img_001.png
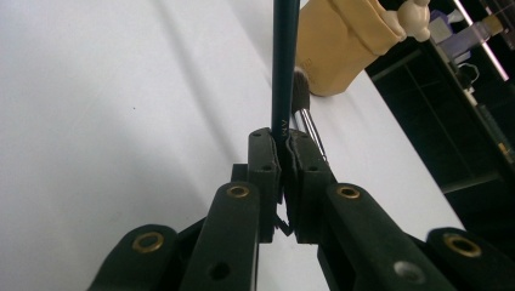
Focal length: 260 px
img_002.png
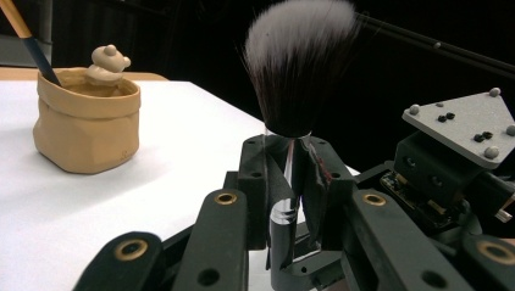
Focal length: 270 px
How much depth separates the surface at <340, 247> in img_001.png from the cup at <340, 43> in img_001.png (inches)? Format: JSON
{"estimate_in": 5}
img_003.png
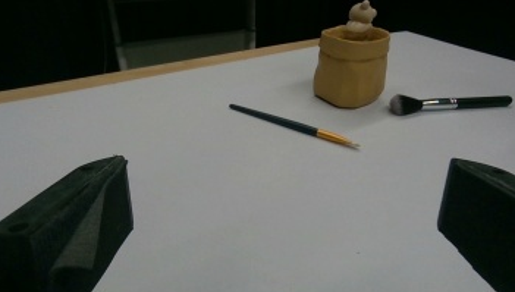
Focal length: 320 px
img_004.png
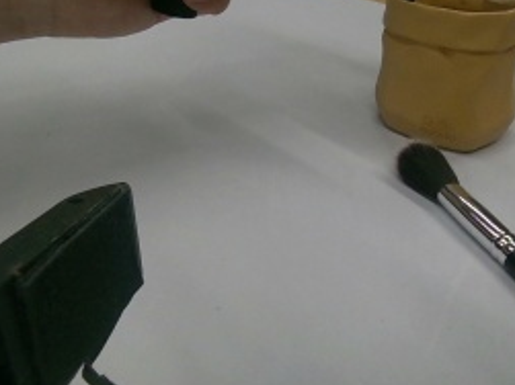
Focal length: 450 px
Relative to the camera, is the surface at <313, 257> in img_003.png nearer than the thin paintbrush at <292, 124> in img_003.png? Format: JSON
{"estimate": true}
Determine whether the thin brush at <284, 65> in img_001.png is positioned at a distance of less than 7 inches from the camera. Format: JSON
{"estimate": true}
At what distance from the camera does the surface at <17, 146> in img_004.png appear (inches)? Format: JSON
{"estimate_in": 11}
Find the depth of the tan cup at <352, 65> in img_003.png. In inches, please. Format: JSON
{"estimate_in": 13}
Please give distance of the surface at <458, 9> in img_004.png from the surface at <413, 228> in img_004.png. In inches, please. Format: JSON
{"estimate_in": 6}
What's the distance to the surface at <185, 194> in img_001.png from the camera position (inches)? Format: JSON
{"estimate_in": 5}
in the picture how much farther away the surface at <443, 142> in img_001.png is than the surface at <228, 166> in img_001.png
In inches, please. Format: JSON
{"estimate_in": 52}
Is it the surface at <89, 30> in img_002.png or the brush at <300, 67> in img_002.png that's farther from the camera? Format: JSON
{"estimate": "surface at <89, 30> in img_002.png"}
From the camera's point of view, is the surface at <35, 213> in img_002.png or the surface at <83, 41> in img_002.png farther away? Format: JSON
{"estimate": "surface at <83, 41> in img_002.png"}
